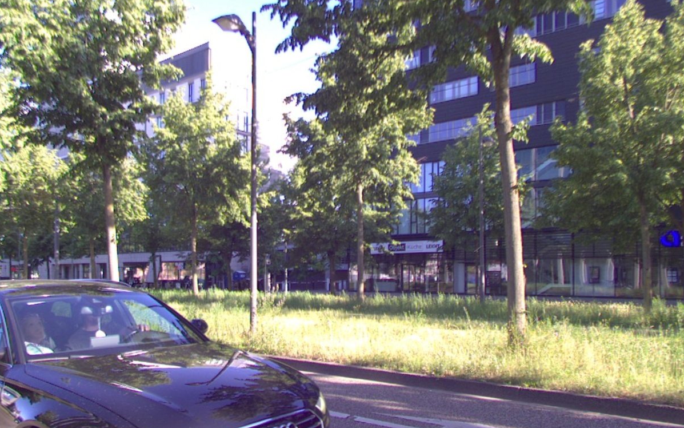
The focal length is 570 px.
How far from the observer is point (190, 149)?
2734cm

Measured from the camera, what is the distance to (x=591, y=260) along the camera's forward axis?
1660 inches

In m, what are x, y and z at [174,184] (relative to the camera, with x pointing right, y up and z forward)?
(-8.90, 1.53, 29.61)

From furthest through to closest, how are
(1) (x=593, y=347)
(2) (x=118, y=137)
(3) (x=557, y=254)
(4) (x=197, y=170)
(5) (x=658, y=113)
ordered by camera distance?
(3) (x=557, y=254), (4) (x=197, y=170), (5) (x=658, y=113), (2) (x=118, y=137), (1) (x=593, y=347)

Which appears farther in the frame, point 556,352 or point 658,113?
point 658,113

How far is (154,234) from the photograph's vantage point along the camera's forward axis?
4994 centimetres

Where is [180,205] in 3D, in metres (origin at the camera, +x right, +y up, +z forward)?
(-8.17, 0.42, 28.25)

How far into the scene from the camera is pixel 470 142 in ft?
110

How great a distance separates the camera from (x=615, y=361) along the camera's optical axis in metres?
7.51

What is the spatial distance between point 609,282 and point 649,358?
3697 centimetres

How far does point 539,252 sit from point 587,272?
138 inches

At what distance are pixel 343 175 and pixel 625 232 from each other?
1347cm

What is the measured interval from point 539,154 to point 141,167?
30.9 meters

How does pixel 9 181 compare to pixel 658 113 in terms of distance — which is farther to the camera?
pixel 9 181

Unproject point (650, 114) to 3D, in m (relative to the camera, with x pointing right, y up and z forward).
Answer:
(8.77, 2.70, 17.66)

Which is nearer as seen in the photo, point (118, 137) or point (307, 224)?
point (118, 137)

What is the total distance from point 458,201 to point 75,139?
22.9m

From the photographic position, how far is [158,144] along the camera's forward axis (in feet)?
93.0

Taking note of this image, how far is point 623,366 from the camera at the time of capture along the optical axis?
7.42 metres

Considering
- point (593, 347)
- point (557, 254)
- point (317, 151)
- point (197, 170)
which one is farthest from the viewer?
point (557, 254)

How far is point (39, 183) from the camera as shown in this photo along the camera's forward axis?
39.9m

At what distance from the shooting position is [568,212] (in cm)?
1884

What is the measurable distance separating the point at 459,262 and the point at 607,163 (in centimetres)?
2895
